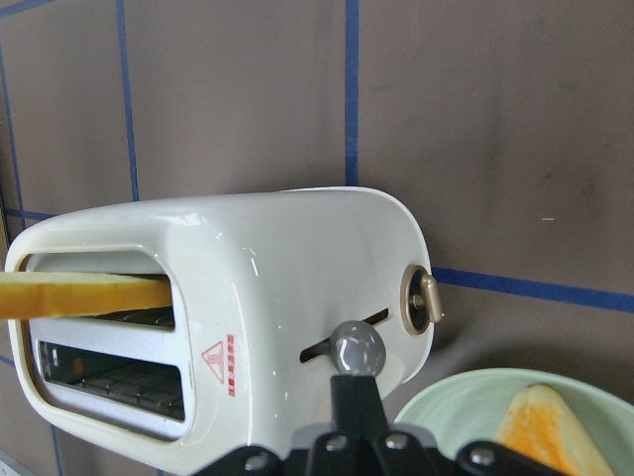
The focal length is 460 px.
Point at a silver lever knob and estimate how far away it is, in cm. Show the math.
Pixel: (356, 348)
Edges: (329, 348), (384, 348)
Span in pixels = 384 − 329 = 55 px
Actual span ≈ 2.2 cm
Distance from the camera = focal length × actual span ÷ span in pixels = 460 × 2.2 ÷ 55 = 18.4 cm
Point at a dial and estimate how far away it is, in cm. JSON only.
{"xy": [422, 302], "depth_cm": 25.3}
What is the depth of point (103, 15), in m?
0.433
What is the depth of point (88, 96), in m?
0.468
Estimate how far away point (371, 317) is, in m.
0.217
